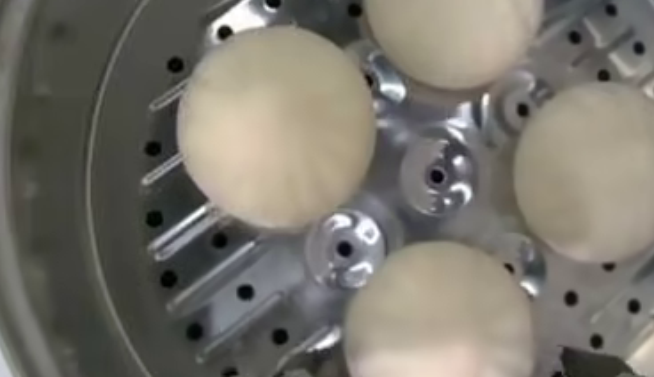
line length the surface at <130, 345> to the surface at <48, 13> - 11.9 cm
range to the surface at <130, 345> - 23.3 cm
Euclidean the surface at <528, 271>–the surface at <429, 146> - 7.0 cm
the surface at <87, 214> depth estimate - 23.7 cm
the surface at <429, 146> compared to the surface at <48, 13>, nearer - the surface at <48, 13>
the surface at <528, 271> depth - 24.5 cm
